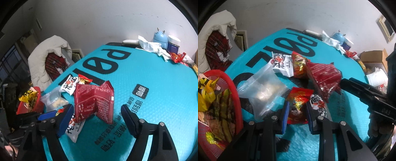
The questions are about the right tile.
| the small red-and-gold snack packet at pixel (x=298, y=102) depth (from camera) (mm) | 108 |
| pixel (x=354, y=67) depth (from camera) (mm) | 326 |
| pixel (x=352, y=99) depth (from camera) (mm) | 199 |
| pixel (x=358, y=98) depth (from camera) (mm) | 211 |
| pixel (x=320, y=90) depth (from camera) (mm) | 142 |
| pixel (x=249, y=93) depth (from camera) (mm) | 96 |
